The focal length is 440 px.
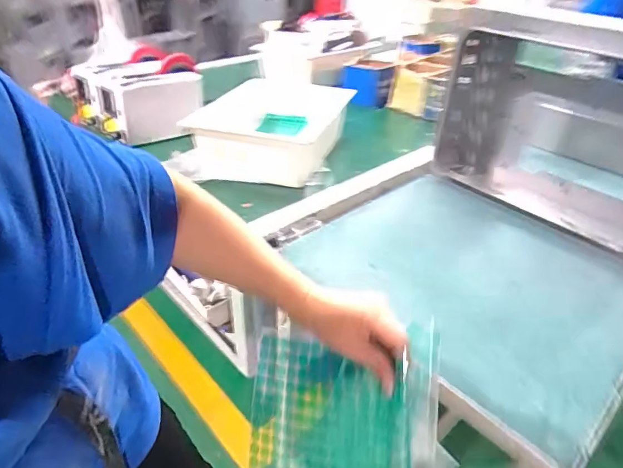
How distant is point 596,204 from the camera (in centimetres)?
88.7

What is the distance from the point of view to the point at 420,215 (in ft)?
2.881

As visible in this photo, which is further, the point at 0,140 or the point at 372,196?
the point at 372,196

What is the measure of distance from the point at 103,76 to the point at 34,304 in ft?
3.085

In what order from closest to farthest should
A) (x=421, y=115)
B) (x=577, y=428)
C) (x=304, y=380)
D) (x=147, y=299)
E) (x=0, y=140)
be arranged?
(x=0, y=140) < (x=304, y=380) < (x=577, y=428) < (x=421, y=115) < (x=147, y=299)

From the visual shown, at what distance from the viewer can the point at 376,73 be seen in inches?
50.77

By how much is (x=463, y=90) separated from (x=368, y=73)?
0.382 m

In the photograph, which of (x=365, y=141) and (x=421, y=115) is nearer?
(x=365, y=141)

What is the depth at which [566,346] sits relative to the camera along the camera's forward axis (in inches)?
24.14

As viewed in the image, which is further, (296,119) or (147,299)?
(147,299)

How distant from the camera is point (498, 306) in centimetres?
68.8

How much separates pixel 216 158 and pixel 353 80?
0.585 m

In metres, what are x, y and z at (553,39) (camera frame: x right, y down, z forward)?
(0.436, -0.349, 0.790)

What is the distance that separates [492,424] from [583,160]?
0.803m

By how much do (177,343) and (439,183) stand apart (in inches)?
39.89

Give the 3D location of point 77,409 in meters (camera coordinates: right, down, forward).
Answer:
(-0.210, 0.157, 0.394)

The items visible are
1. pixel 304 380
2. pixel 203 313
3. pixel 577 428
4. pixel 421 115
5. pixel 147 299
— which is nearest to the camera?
pixel 304 380

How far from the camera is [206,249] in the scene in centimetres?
39.3

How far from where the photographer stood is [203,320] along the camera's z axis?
3.340ft

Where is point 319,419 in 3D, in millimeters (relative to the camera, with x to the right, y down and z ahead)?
(8, 167, 397)

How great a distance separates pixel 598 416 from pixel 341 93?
0.807m

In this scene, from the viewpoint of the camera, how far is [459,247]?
2.604 ft

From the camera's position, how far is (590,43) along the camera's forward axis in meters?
0.772
